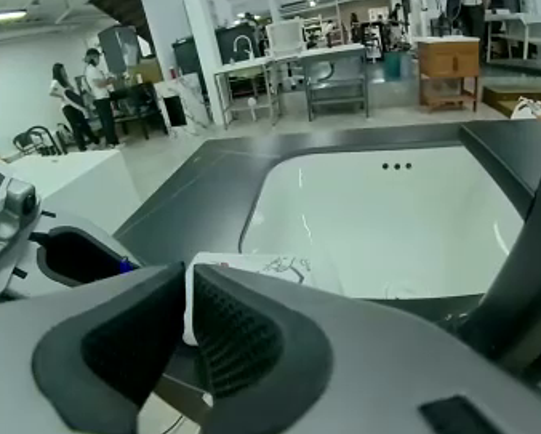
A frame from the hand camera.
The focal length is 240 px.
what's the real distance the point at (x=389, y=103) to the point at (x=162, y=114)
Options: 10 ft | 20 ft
10 ft
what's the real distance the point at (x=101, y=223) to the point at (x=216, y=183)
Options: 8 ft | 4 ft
4 ft
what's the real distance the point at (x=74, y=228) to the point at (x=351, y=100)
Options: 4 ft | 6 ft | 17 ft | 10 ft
10 ft
